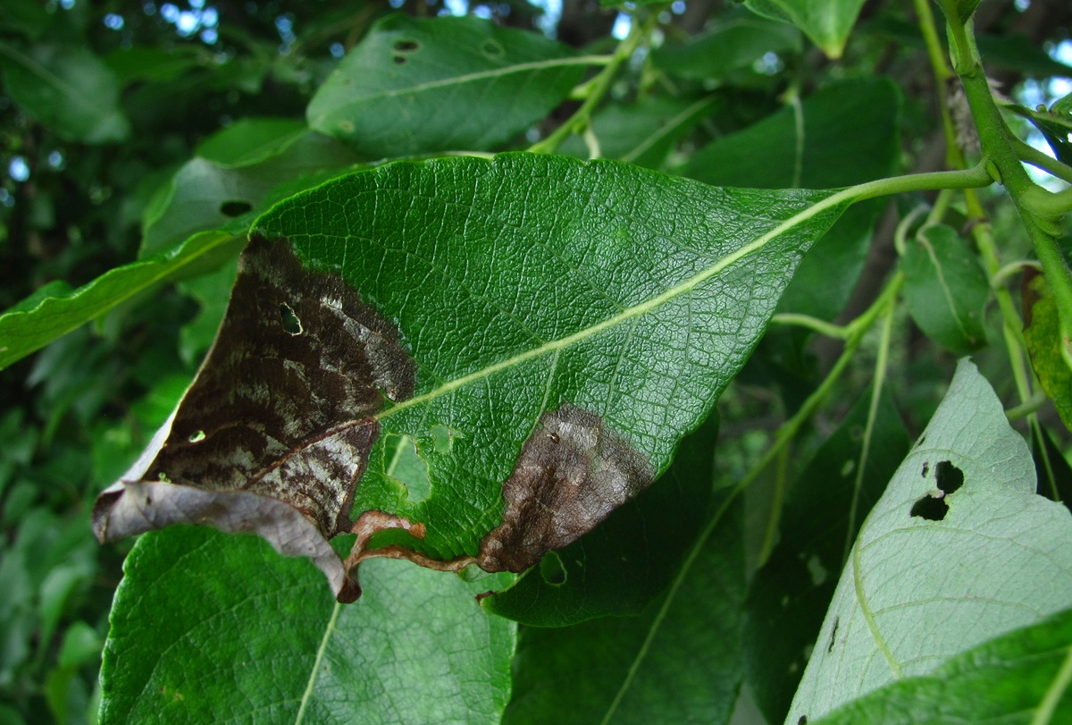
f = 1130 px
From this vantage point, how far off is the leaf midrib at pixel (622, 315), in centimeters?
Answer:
10.0 cm.
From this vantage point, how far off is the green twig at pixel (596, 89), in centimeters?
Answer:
16.1 cm.
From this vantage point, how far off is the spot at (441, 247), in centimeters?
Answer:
10.0 cm.
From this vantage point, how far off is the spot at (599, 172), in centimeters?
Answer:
10.3 cm.
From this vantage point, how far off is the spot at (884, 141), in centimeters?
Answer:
15.7 cm.
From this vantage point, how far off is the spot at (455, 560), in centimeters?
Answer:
9.7 cm.
